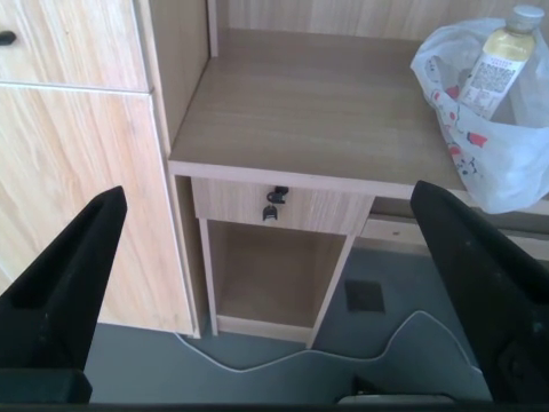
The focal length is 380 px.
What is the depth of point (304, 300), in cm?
94.9
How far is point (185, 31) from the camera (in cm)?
55.1
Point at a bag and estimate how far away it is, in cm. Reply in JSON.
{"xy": [502, 147], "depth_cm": 44.0}
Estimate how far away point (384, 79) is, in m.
0.674
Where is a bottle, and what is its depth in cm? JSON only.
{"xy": [508, 49], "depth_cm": 50.5}
